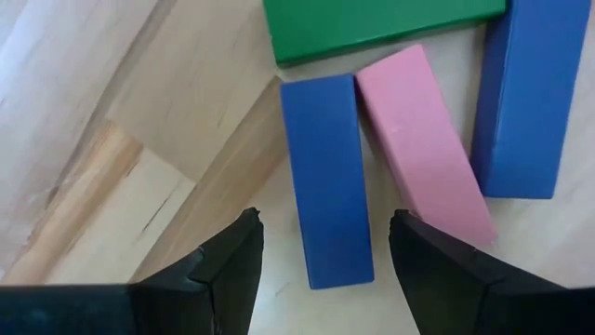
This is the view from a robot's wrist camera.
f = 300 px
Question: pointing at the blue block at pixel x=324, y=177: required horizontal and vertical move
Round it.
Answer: Approximately 0.00 meters to the left and 0.02 meters up.

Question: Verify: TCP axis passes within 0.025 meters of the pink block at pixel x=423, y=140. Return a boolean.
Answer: false

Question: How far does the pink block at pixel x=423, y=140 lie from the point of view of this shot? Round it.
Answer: Around 0.10 meters.

